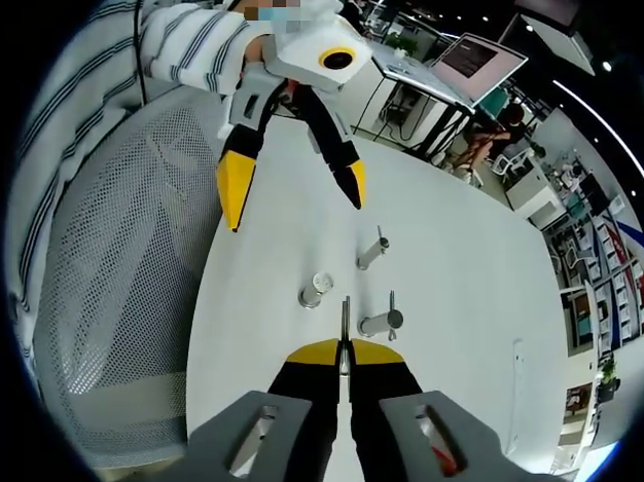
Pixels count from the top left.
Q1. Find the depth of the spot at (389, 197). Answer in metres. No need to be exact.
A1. Approx. 0.37 metres.

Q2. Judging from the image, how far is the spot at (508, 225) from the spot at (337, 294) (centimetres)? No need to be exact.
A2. Approx. 61 centimetres.

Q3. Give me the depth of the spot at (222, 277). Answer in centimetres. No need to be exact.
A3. Approx. 23 centimetres.

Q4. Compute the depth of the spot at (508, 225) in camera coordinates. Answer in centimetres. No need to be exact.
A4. Approx. 49 centimetres.

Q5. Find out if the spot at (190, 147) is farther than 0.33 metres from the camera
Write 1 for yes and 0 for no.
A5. 0

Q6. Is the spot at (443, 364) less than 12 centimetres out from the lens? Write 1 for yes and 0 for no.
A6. 0

